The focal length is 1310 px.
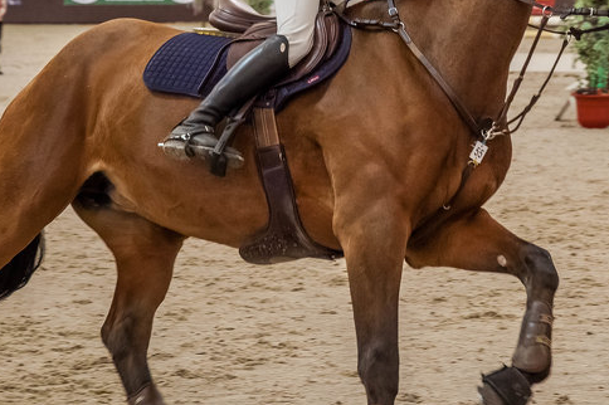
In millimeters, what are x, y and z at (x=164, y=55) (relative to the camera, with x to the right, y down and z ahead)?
(-488, -513, 4619)

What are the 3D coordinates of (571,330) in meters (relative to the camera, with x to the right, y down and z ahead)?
(1.28, 0.61, 6.25)

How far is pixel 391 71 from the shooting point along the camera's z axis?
415cm

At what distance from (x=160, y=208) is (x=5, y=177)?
23.4 inches

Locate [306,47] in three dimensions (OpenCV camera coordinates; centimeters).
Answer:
(1, -50, 422)

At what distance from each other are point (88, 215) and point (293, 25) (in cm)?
124

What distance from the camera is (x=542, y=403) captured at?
16.9 feet

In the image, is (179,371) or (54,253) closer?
(179,371)

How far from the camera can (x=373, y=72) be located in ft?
13.7

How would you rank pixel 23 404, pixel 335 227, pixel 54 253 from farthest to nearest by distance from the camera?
pixel 54 253, pixel 23 404, pixel 335 227

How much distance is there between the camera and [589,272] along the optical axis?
7.52 m

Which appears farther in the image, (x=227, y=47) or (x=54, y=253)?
(x=54, y=253)

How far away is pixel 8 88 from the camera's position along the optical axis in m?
18.0

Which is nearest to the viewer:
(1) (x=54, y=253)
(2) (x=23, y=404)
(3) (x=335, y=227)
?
(3) (x=335, y=227)

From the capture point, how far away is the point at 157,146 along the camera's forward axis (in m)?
4.51

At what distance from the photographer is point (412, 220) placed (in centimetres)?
410

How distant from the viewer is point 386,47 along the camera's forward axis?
4.21 meters

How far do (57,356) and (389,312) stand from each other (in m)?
2.50

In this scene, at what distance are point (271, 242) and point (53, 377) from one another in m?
1.70

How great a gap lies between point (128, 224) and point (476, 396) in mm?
1546

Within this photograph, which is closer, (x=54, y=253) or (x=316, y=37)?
(x=316, y=37)

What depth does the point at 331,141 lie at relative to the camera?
13.6ft

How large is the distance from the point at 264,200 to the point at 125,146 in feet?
1.91
